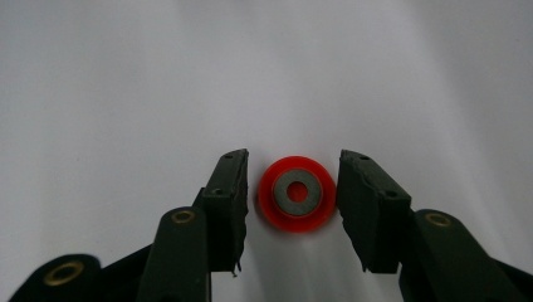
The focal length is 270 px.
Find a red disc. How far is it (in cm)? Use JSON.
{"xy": [293, 223], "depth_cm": 10.1}
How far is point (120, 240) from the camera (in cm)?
10.7
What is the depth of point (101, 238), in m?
0.11
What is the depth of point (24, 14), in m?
0.14
